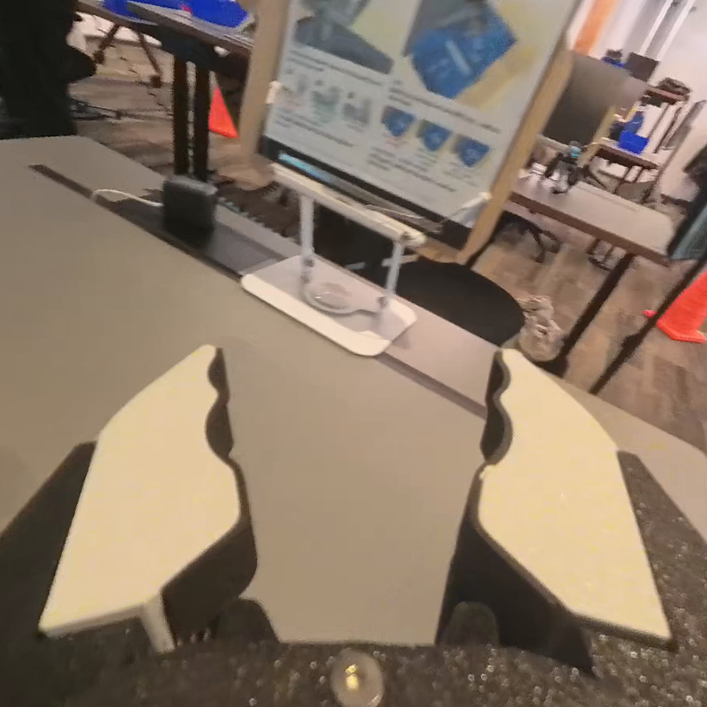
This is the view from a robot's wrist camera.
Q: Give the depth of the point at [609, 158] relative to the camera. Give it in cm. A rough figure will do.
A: around 351 centimetres
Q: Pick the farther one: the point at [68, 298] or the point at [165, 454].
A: the point at [68, 298]
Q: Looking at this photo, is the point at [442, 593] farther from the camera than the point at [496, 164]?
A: no
